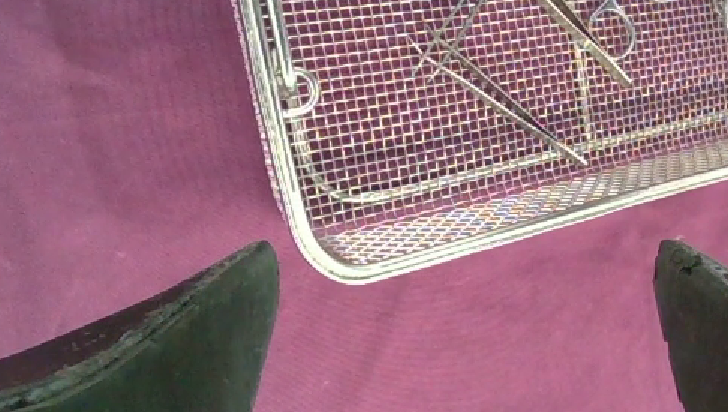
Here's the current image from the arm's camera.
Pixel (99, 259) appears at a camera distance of 28.0 cm.
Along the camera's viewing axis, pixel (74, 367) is 8.6 cm out.
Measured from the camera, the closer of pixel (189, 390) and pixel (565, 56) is pixel (189, 390).
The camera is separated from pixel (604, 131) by 34.3 cm.
